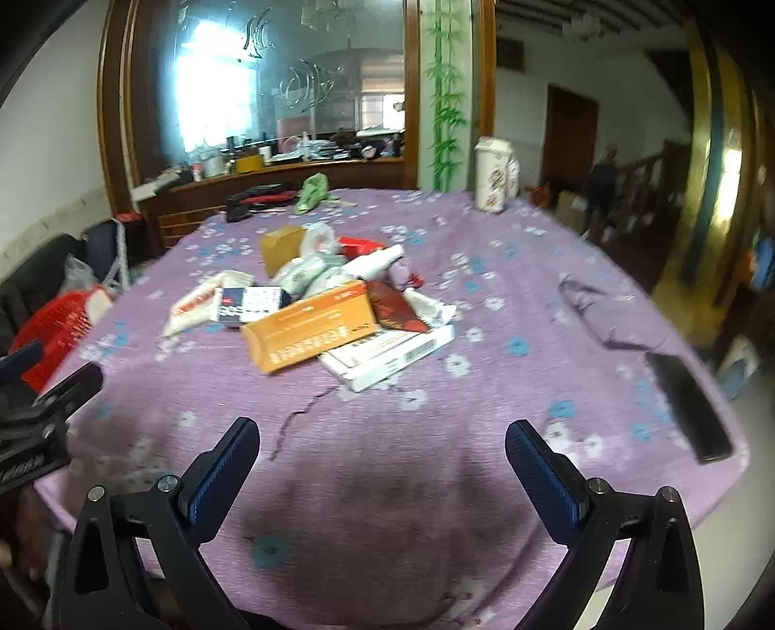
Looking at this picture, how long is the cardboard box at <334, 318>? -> around 10.8 centimetres
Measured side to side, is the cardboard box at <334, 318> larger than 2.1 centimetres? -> yep
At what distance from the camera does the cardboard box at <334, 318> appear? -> around 24.3 centimetres
